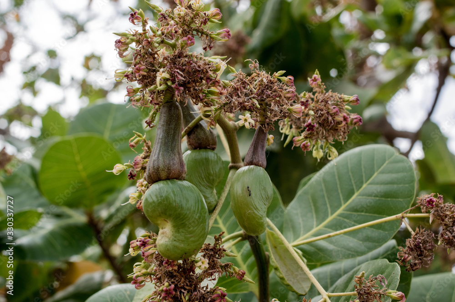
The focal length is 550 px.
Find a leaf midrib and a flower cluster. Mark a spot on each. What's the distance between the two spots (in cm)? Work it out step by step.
Leaf midrib: at (344, 205), depth ~ 34.2 cm
Flower cluster: at (321, 120), depth ~ 26.9 cm
Offset in the image plane ~ 5.5 cm
Depth offset = 34.2 - 26.9 = 7.3 cm
Straight-line distance = sqrt(offset in the image plane**2 + depth offset**2) = sqrt(5.5**2 + 7.3**2) = 9.1 cm
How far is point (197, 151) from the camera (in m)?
0.264
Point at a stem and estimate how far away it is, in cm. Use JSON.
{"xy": [357, 228], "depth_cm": 30.1}
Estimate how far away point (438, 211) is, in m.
0.274
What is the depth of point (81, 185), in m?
0.459
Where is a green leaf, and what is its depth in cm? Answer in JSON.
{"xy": [351, 203], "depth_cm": 34.1}
